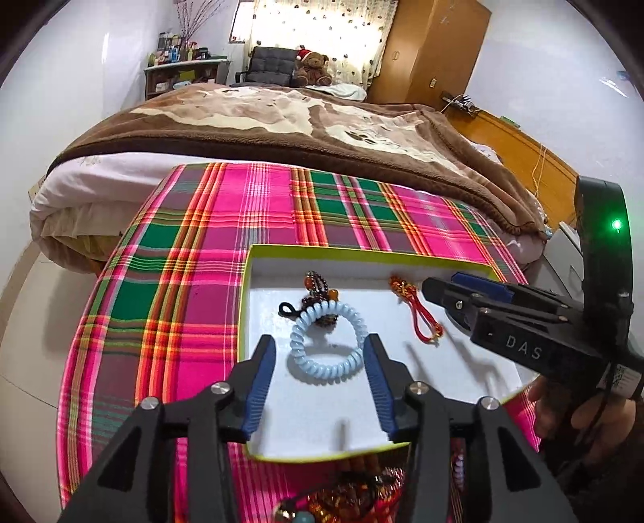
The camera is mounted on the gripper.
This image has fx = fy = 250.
Tell me the distance between the camera and the spot at (225, 385).
A. 6.4 inches B. 1.4 inches C. 13.3 inches D. 3.0 inches
D
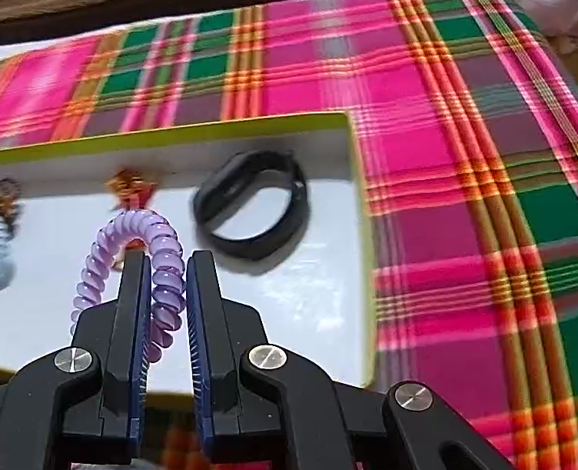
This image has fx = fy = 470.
Tell me the distance between the camera and the spot at (328, 350).
A. 13.8 inches B. 24.2 inches C. 7.9 inches
C
